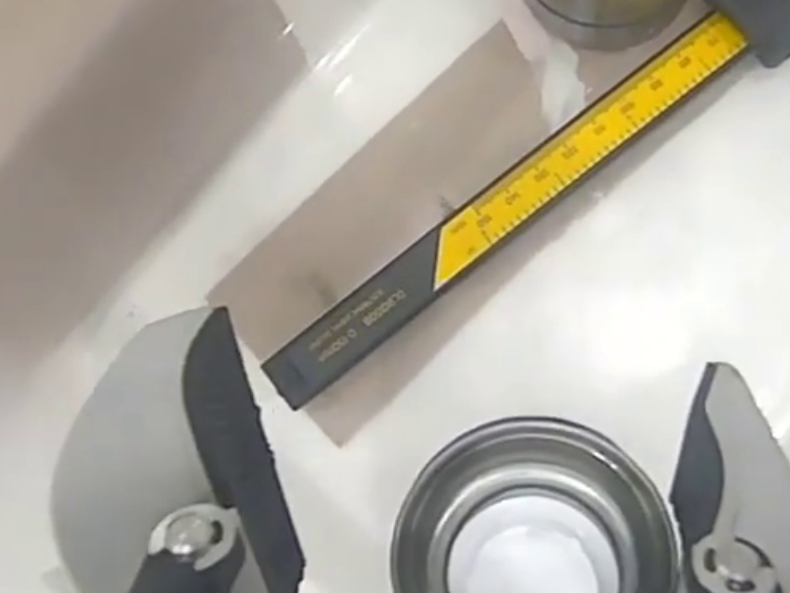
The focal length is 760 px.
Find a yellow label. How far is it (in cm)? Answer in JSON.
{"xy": [712, 40], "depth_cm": 20.8}
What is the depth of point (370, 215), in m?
0.218
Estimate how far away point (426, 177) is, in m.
0.218
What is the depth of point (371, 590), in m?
0.209
